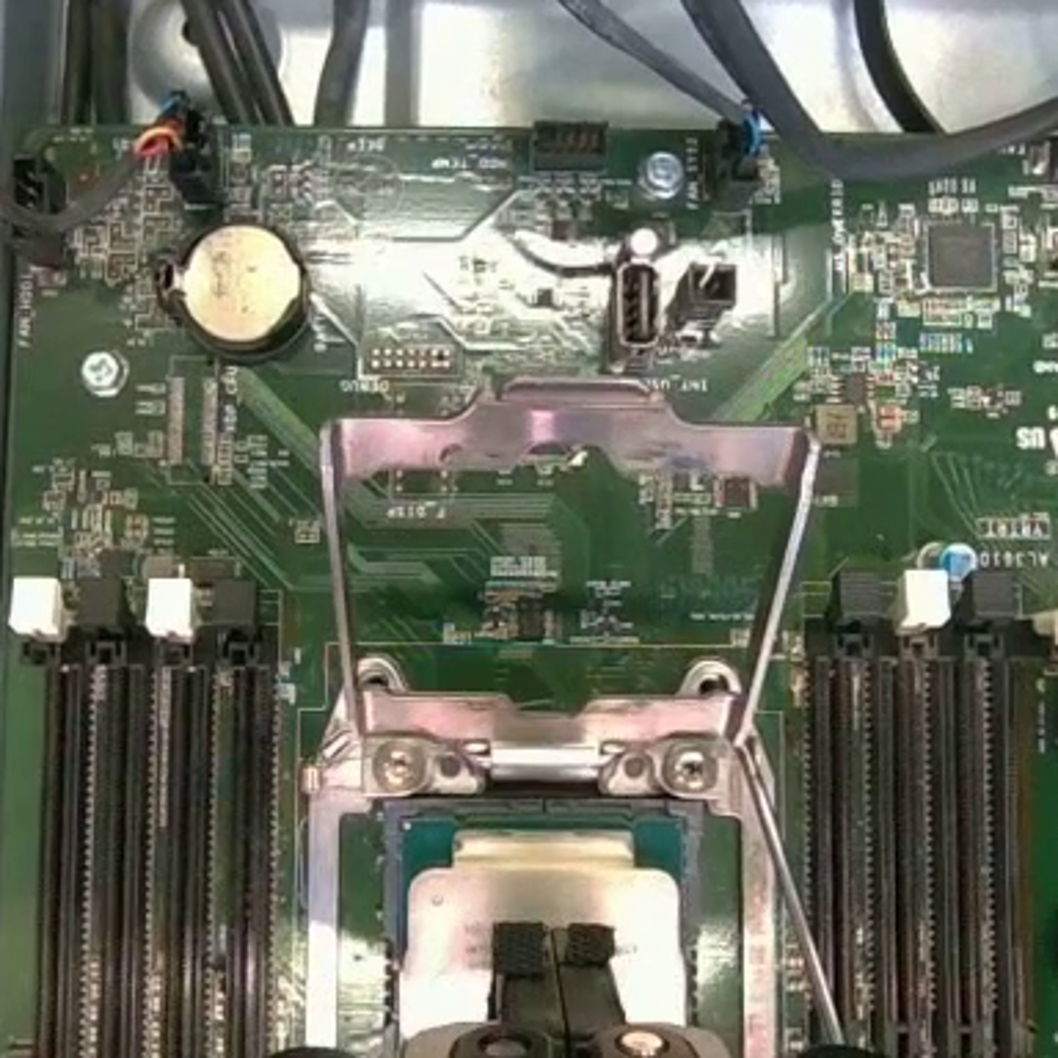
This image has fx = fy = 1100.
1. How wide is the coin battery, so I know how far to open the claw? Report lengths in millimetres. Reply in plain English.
roughly 22mm
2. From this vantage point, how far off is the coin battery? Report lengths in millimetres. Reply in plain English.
Close to 179mm.
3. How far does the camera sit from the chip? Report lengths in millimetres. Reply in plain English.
Approximately 170mm.
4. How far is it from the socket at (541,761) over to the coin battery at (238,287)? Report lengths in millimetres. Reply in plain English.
Close to 91mm.
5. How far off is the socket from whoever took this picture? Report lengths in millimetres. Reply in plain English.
174mm, roughly.
